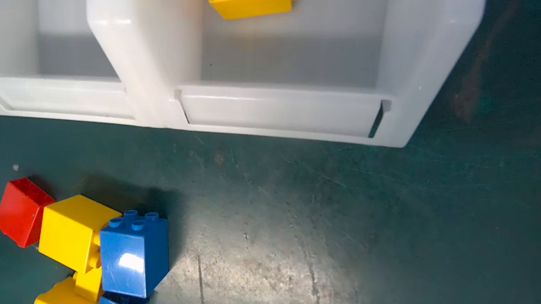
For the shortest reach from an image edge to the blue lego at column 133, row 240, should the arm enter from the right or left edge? Left
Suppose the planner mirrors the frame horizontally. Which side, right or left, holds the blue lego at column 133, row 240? Right
